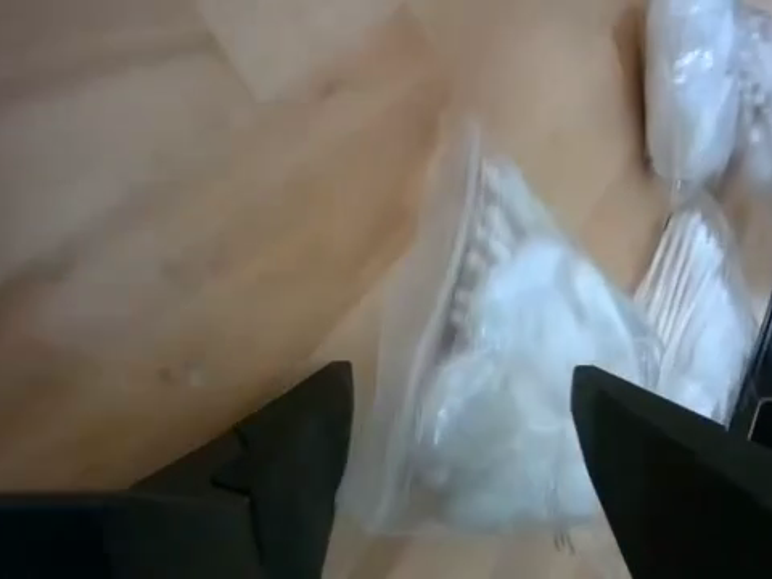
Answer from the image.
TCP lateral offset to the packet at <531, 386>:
Right by 1.8 cm
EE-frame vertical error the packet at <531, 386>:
Down by 0.9 cm
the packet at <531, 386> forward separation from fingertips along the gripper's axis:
1.5 cm
